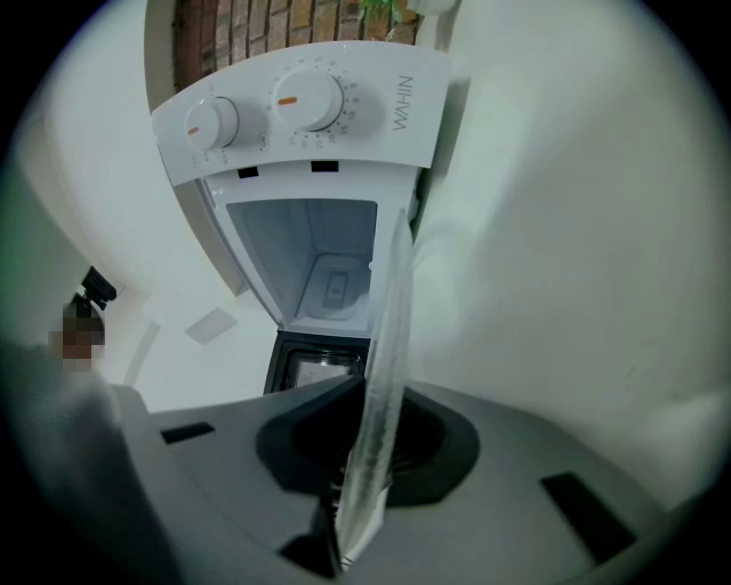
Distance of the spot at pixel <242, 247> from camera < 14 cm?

No.

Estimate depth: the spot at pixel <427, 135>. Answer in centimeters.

Approximately 8.3 cm.

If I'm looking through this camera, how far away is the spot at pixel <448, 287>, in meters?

I'd estimate 0.119 m.

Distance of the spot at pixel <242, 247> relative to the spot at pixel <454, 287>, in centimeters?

About 25.0 cm, straight-line.

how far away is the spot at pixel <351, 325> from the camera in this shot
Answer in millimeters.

Estimated at 380 mm.

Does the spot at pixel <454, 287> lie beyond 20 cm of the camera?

No.

